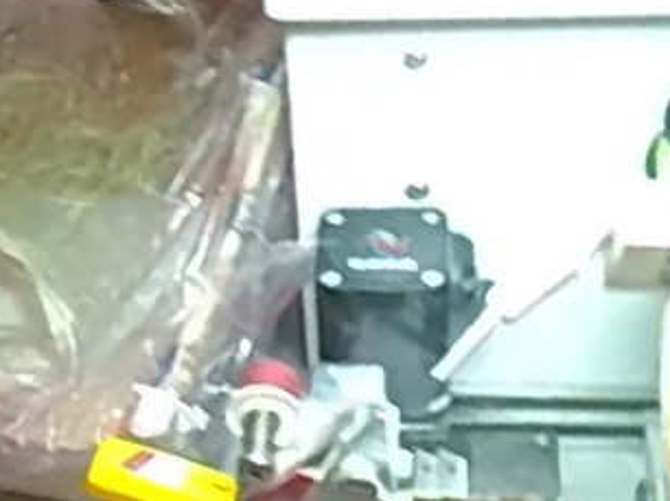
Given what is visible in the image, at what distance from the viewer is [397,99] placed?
0.433 metres

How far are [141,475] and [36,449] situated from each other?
0.291 feet

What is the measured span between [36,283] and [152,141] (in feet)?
0.233

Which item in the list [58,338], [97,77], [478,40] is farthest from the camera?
[97,77]

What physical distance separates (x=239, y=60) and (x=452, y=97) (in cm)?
8.9

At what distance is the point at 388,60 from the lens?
0.423m

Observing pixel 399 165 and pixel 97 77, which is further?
pixel 97 77

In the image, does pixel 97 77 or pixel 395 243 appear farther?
pixel 97 77

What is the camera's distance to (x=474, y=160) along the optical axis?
446 millimetres

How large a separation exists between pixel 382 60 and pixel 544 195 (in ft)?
0.236

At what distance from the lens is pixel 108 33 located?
52.2cm

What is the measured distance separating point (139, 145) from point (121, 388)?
0.110 metres

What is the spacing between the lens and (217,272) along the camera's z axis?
43.4 centimetres

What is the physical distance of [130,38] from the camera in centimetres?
53.0

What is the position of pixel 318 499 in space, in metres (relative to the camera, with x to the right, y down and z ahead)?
(-0.004, 0.061, 0.333)

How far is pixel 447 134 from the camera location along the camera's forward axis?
443mm

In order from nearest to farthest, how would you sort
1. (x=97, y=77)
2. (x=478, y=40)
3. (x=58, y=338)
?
(x=478, y=40)
(x=58, y=338)
(x=97, y=77)

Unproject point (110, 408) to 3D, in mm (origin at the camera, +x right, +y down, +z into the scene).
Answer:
(-69, 49, 414)

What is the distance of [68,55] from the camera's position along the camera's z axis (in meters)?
0.514

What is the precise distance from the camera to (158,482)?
1.130 ft

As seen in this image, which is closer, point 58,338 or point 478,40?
point 478,40

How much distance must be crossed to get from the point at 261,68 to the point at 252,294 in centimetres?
8.4

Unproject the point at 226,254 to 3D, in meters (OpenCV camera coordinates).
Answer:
(-0.035, 0.001, 0.439)
